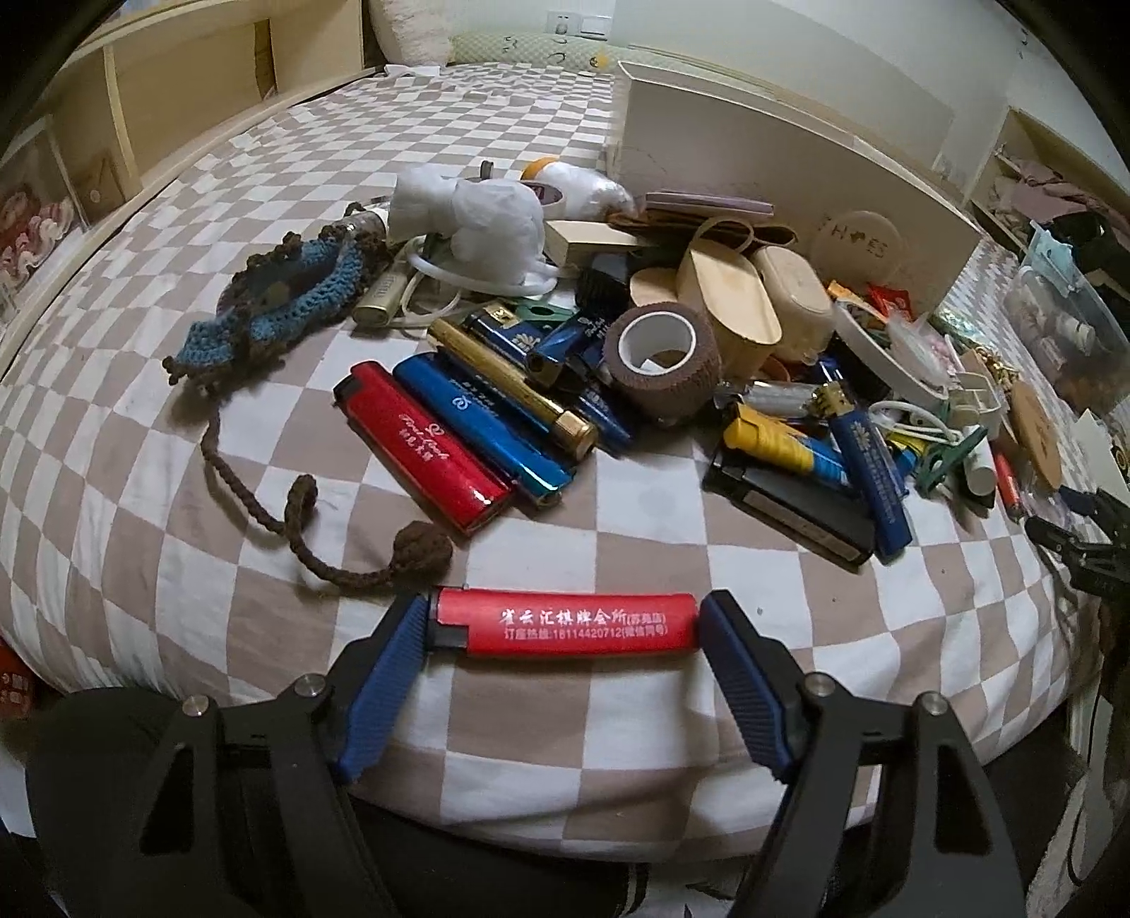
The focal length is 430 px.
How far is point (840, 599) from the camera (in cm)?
13.5
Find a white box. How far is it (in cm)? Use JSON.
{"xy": [684, 132], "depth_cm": 19.1}
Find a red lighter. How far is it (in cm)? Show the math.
Pixel: (382, 412)
Opposite edges: (398, 468), (439, 424)
Span in the image = √((439 - 398)² + (468 - 424)²) = 60 px
Actual span ≈ 2.0 cm
Depth = focal length · actual span / span in the image = 430 · 2.0 / 60 = 14.3 cm
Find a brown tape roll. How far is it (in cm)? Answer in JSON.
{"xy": [676, 383], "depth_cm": 14.2}
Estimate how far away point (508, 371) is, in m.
0.150
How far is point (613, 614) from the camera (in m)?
0.114
